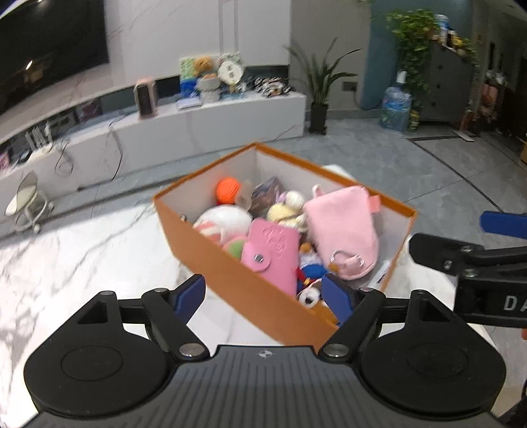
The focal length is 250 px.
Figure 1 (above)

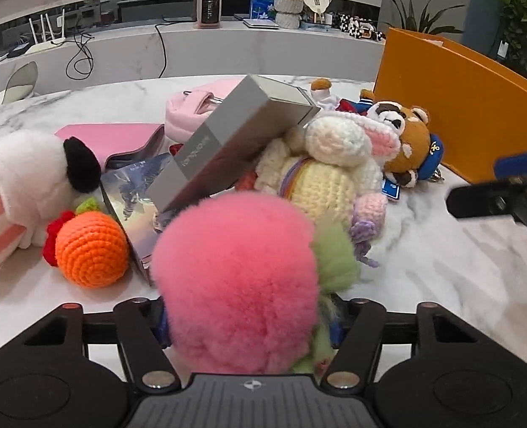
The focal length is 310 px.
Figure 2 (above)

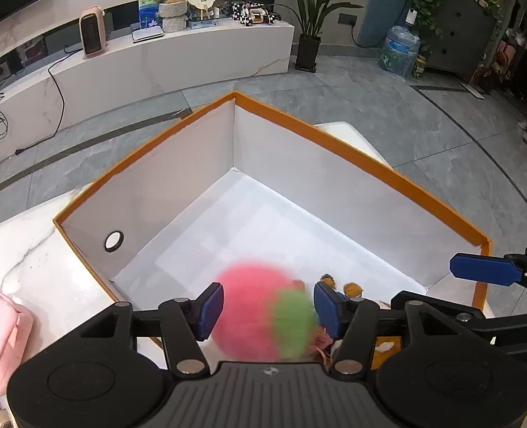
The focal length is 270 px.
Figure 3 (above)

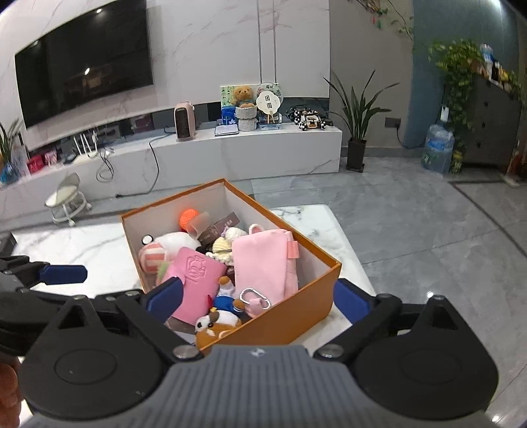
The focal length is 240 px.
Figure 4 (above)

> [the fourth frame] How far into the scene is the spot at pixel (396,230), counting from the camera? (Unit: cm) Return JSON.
{"value_cm": 110.9}
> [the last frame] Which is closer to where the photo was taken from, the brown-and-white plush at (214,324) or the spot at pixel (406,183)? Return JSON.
{"value": "brown-and-white plush at (214,324)"}
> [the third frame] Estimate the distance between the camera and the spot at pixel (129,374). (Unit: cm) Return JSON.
{"value_cm": 5.2}
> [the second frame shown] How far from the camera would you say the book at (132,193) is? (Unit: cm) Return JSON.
{"value_cm": 19.3}
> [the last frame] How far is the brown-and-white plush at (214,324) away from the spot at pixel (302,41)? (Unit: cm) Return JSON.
{"value_cm": 172.0}
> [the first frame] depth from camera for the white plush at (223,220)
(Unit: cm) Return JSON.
{"value_cm": 33.7}
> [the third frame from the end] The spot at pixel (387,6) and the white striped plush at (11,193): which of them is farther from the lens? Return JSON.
{"value": "spot at pixel (387,6)"}
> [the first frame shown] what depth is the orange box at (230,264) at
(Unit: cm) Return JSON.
{"value_cm": 23.5}
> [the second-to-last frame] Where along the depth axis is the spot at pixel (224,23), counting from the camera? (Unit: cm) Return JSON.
{"value_cm": 113.8}
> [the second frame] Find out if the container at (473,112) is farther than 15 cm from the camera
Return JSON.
{"value": true}
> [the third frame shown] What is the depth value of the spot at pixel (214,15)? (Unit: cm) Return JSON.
{"value_cm": 112.9}
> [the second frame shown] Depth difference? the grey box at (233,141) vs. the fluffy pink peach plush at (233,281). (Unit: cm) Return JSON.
{"value_cm": 3.0}
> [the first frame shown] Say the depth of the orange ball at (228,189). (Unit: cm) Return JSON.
{"value_cm": 37.7}
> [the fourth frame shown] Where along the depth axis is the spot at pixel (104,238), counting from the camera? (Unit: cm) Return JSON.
{"value_cm": 51.7}
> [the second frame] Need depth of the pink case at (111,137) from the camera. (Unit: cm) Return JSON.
{"value_cm": 24.2}
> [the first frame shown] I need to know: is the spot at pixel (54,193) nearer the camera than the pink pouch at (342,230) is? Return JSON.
{"value": false}
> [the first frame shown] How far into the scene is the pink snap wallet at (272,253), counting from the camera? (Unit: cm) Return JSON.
{"value_cm": 29.1}
